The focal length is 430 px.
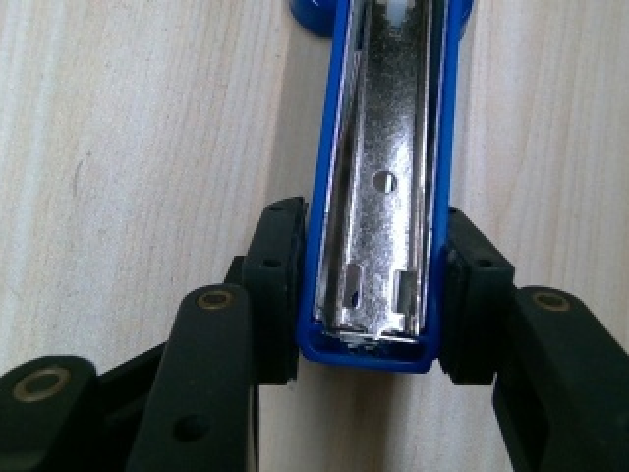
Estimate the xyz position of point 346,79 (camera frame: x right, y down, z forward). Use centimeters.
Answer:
(0.7, -3.2, 8.7)

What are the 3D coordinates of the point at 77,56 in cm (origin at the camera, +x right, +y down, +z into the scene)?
(-6.4, -4.8, 11.6)

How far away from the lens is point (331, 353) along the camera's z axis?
0.079 m

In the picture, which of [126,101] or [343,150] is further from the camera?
[126,101]

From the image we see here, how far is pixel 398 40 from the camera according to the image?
88mm

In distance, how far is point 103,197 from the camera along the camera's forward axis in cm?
11.2

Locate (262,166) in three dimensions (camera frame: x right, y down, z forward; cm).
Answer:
(-1.4, -1.9, 11.5)

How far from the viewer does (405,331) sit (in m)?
0.080

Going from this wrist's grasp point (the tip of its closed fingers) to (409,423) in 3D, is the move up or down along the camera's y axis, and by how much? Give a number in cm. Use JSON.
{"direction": "down", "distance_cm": 4.6}

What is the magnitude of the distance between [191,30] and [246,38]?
1.5cm

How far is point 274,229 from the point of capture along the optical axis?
3.36 inches

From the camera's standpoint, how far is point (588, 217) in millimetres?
116

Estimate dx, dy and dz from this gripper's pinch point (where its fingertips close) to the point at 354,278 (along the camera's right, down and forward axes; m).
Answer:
(-0.006, 0.006, -0.029)

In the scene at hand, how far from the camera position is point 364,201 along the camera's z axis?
0.278 ft

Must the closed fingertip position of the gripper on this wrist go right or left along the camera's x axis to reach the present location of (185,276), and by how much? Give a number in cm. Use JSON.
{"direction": "left", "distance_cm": 4.7}

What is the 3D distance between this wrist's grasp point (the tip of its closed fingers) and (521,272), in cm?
4.3

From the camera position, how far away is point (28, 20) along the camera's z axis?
0.117 meters

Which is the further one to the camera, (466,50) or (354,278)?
(466,50)

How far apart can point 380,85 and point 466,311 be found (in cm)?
4.8

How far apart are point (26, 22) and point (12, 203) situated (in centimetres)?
4.9

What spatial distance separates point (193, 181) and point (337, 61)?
1.96 inches

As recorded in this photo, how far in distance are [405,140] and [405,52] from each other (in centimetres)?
1.9

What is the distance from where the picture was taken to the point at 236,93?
11.7 centimetres

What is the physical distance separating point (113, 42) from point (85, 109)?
20 millimetres

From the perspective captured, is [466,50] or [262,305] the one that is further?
[466,50]
